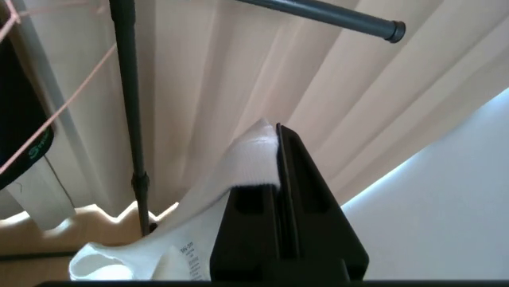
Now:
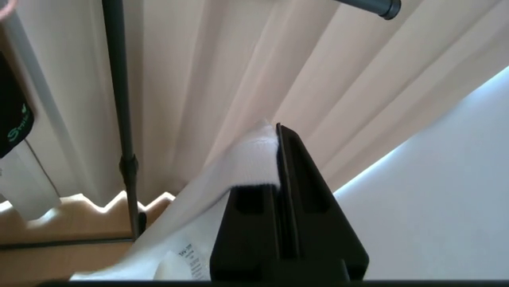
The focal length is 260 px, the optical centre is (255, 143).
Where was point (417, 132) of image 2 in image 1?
[430, 141]
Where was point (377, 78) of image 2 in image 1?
[387, 88]
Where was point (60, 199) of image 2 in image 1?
[75, 210]
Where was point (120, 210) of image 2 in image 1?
[132, 221]
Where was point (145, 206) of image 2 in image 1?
[156, 216]
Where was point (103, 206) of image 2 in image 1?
[116, 216]
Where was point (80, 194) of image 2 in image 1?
[94, 205]
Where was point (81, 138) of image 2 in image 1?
[95, 151]
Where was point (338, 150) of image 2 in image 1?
[349, 159]
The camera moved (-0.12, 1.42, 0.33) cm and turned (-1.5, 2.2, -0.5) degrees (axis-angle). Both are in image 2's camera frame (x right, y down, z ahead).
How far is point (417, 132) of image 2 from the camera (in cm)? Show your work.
In image 1: (430, 141)
Lens distortion: small
Without the rotation = (430, 141) rotated by (1.5, -2.2, 0.5) degrees = (416, 136)
Shift in y = 136 - 132 = 4 px, too small to triangulate
Depth by eye: about 101.2 cm
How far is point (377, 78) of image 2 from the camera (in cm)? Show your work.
In image 1: (387, 88)
Lens distortion: small
Without the rotation = (387, 88) rotated by (1.5, -2.2, 0.5) degrees = (376, 83)
Shift in y = 83 - 78 = 5 px, too small to triangulate
Depth by eye: about 76.6 cm
